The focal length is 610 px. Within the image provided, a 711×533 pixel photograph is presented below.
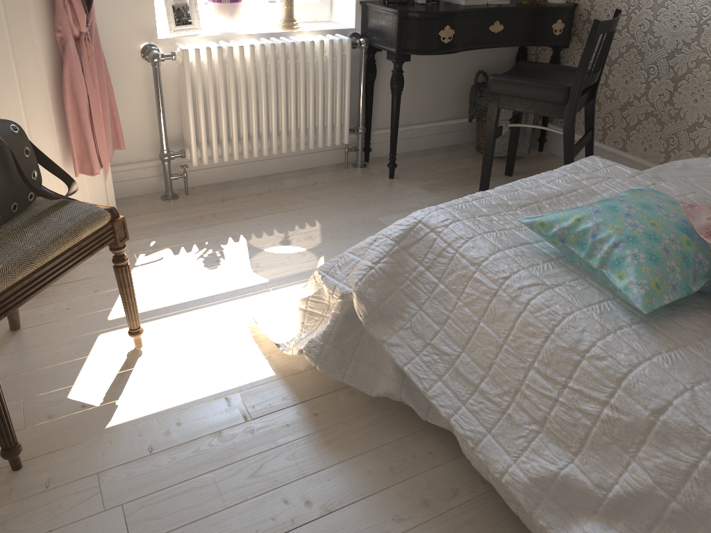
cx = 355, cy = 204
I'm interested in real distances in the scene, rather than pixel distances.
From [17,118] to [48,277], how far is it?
0.77 m

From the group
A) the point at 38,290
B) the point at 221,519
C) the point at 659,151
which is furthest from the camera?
the point at 659,151

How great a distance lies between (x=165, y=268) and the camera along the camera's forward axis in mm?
2234

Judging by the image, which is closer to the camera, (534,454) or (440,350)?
(534,454)

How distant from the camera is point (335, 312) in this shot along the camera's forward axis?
5.22 feet

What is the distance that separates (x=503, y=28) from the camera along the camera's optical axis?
2.98 metres

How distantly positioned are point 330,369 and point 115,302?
0.88m

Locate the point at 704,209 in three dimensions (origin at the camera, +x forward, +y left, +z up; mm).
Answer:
(1220, -695, -9)

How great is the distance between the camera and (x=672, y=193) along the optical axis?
5.20 ft

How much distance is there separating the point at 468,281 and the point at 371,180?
67.4 inches

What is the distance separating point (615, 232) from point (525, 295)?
220 mm

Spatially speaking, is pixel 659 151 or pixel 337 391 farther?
pixel 659 151

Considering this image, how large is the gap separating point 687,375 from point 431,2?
2316 millimetres

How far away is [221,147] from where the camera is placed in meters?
2.78

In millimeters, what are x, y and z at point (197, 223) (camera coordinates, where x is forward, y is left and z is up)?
(2573, 663, -77)

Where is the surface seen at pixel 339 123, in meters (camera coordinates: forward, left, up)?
(2.99, 0.08, 0.40)

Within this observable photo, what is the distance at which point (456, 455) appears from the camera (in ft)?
4.86

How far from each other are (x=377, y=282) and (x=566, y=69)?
180 centimetres

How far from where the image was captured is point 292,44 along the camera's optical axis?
8.93 ft

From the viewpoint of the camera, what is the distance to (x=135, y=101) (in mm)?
2653

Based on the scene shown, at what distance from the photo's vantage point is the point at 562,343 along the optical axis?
1.15 metres

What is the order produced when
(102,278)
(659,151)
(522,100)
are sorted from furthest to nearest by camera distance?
(659,151) > (522,100) > (102,278)

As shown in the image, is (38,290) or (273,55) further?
(273,55)
